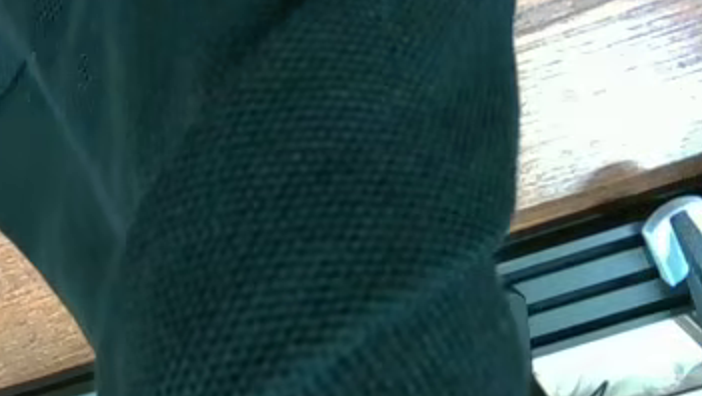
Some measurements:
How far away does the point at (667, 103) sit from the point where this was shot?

It's 28.9cm away.

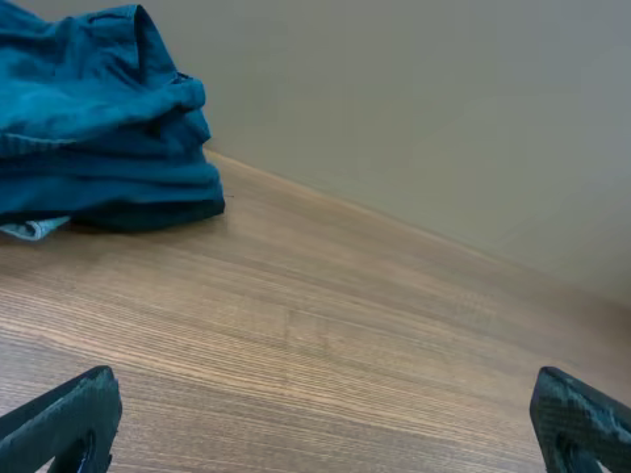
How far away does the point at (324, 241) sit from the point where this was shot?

It's 51.6cm away.

